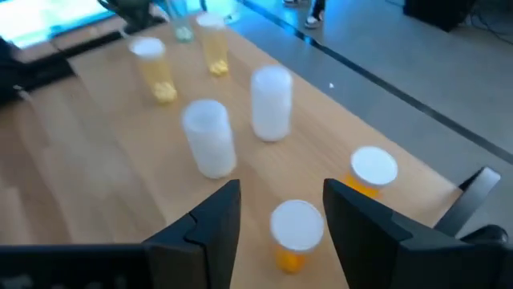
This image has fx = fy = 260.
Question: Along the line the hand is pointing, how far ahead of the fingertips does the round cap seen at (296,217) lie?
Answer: 1.7 centimetres

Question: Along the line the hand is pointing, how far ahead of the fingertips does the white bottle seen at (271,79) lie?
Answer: 11.1 centimetres

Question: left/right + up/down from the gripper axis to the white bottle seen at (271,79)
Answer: 0.4 centimetres to the left, 3.3 centimetres up

